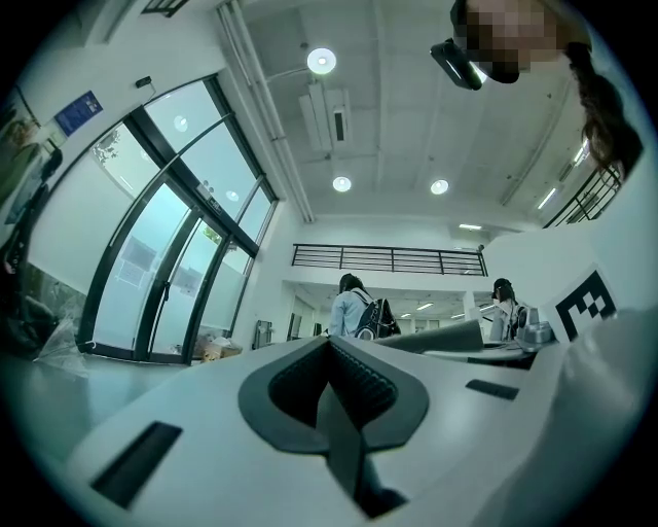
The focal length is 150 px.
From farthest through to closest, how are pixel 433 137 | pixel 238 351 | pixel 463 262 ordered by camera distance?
pixel 463 262, pixel 433 137, pixel 238 351

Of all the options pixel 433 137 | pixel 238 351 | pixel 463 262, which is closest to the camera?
pixel 238 351

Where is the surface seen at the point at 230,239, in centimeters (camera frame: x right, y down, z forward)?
(-191.9, -45.6, 279.1)

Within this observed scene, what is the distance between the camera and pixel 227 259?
2823 millimetres

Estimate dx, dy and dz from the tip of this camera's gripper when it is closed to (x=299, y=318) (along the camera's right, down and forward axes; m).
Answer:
(-1.133, 2.216, 5.913)

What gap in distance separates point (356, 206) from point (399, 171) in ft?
6.349

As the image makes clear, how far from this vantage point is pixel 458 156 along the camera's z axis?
3.368 m

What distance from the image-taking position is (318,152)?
4251 mm

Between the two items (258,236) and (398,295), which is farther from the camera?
(398,295)

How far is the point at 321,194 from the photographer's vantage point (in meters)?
5.738

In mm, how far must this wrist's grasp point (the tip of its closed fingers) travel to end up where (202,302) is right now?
3028

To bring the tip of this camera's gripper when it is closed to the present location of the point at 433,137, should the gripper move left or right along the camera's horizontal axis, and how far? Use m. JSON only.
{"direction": "right", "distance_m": 2.944}

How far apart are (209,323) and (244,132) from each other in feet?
13.329

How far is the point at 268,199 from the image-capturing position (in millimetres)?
4171

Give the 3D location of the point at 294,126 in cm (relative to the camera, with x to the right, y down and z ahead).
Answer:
(-91.0, -375.4, 344.4)

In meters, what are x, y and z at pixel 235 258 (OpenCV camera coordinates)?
(-1.957, -0.073, 3.055)

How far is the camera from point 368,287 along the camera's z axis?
419.1 cm

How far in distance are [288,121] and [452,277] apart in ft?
21.190

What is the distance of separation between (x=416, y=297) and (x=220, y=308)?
5.285 meters

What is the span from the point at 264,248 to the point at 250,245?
0.417m

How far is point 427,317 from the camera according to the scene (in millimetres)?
6034

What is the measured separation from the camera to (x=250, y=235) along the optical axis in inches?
138.75

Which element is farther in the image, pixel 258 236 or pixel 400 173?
pixel 400 173

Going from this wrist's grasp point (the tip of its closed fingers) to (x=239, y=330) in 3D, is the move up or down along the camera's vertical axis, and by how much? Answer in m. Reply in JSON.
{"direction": "down", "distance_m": 1.389}

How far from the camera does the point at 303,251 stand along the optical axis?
5061 millimetres

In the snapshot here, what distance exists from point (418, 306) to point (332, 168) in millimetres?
5797

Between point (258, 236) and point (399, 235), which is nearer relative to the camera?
point (258, 236)
